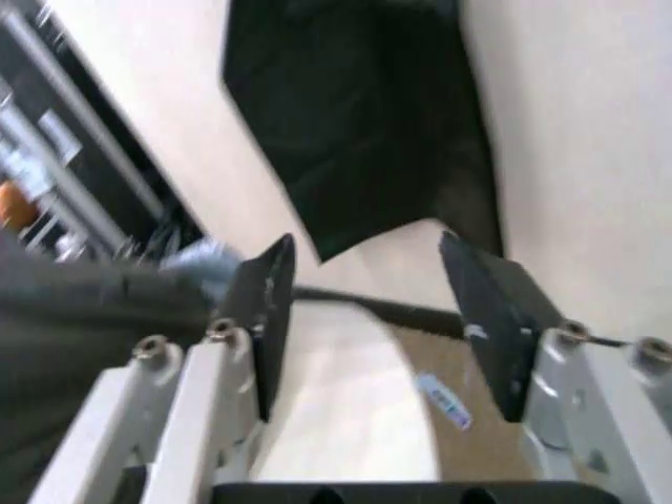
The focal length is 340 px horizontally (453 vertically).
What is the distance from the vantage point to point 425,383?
1.892 feet

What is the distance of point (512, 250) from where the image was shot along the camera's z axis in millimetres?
410

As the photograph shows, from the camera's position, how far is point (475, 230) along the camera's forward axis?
0.35 meters
